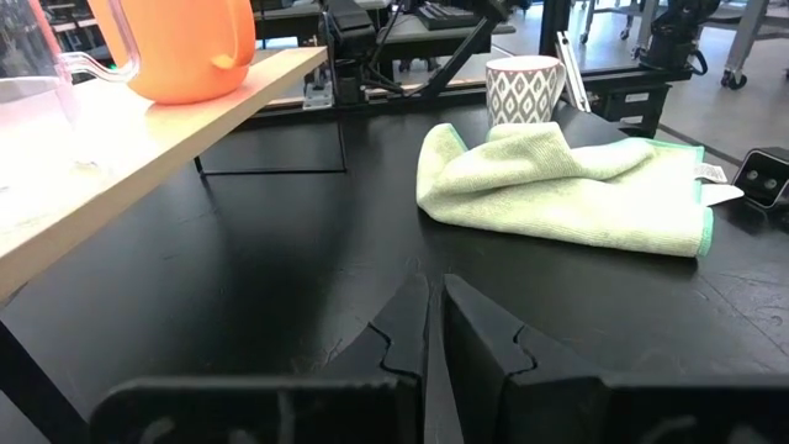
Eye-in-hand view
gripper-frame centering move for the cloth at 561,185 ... 14 cm to the right and 4 cm down.
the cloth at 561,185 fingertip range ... 30 cm.
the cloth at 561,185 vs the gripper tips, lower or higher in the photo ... Higher.
